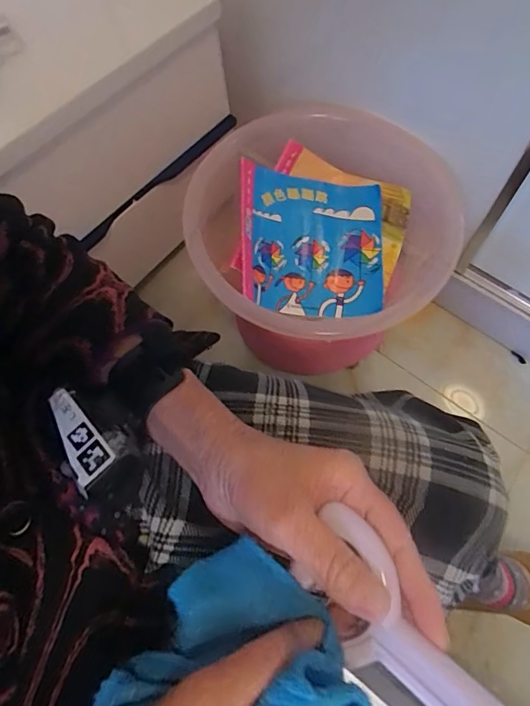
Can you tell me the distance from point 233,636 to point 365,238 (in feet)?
1.86

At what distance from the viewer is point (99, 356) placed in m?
0.30

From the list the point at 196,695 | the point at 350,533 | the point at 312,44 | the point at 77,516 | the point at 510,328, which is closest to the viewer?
the point at 196,695

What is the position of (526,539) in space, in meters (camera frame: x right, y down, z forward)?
(0.425, 0.294, 0.787)

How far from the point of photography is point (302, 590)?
0.856 feet

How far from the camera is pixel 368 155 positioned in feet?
2.12

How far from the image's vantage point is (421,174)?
0.61 meters

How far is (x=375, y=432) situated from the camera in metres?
0.31

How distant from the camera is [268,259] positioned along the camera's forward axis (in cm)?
66.2

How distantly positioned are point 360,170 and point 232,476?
22.52 inches

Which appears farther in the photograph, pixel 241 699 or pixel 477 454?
pixel 477 454

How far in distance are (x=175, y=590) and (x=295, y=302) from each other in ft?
1.54

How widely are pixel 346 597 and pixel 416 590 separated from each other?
3.5 cm

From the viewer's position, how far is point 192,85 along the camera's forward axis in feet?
2.31

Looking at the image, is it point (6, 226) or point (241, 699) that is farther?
point (6, 226)

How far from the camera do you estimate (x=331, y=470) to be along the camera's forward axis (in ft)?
0.88

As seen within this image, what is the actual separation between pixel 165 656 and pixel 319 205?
0.59m

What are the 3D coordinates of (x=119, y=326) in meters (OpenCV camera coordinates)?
(-0.090, -0.020, 0.301)

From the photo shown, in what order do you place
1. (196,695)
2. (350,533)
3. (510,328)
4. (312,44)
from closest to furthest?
1. (196,695)
2. (350,533)
3. (312,44)
4. (510,328)

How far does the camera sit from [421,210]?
0.67m

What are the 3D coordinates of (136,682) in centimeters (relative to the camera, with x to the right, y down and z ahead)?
(-5.9, 15.2, 25.6)

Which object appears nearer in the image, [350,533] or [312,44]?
[350,533]

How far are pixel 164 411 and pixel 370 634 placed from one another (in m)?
0.16
